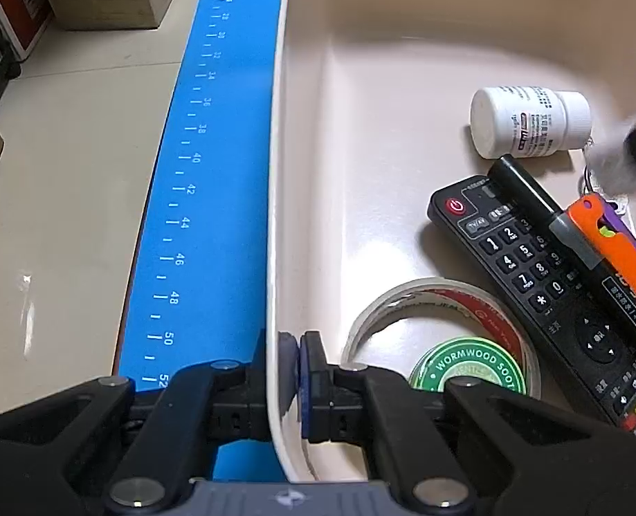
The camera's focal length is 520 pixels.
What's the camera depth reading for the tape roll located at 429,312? It's about 22.7 cm away.
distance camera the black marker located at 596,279 Close to 20.5 cm.
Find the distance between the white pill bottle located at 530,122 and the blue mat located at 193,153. Around 17.8 cm, point to point.
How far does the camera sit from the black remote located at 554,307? Depth: 20.5 cm.
